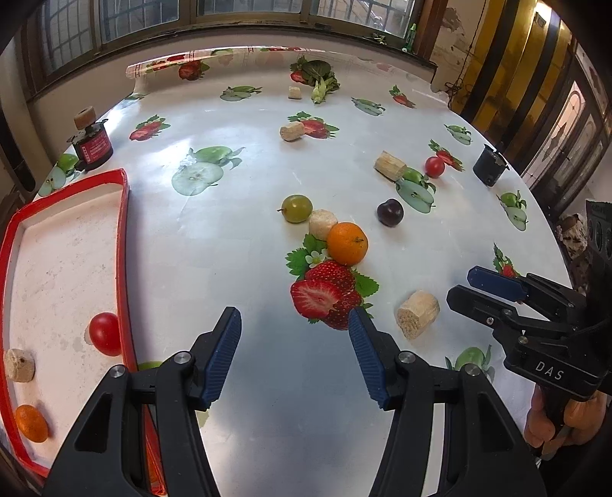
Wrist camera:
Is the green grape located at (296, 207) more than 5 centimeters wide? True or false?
false
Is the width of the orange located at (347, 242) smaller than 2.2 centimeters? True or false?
false
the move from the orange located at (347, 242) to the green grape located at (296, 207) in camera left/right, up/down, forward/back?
left 4 centimeters / up 3 centimeters / forward 2 centimeters
